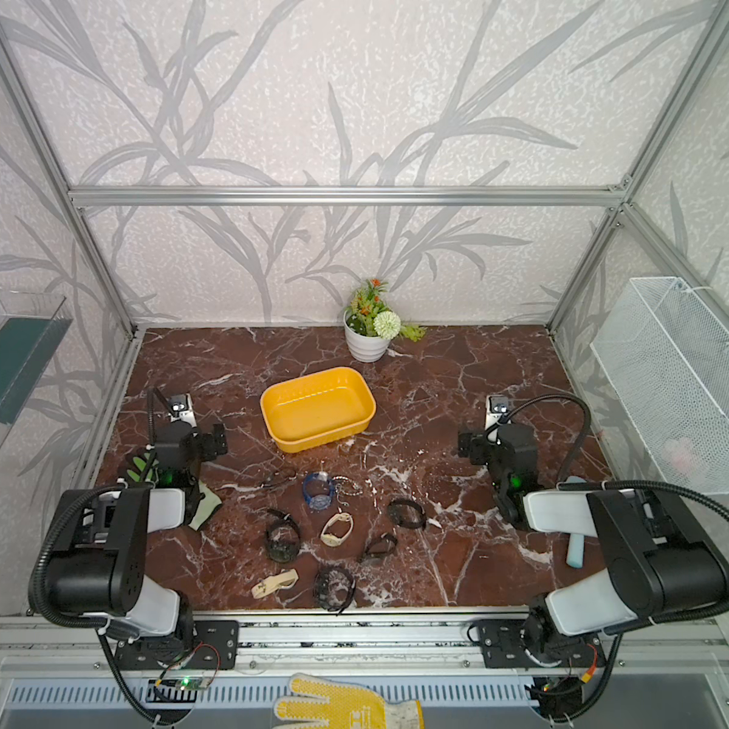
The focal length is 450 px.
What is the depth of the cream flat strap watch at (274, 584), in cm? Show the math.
True size: about 8.8 cm
Endpoints: (251, 594), (298, 574)
Apparent size = sqrt((298 - 251)^2 + (594 - 574)^2) = 51 px
Distance = focal length * true size / apparent size = 450 * 8.8 / 51 = 77.6 cm
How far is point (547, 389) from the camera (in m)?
1.10
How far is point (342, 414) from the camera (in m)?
1.04
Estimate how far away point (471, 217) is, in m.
1.03
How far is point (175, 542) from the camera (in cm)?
86.4
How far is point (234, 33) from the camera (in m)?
0.76
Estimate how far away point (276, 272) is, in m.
1.14
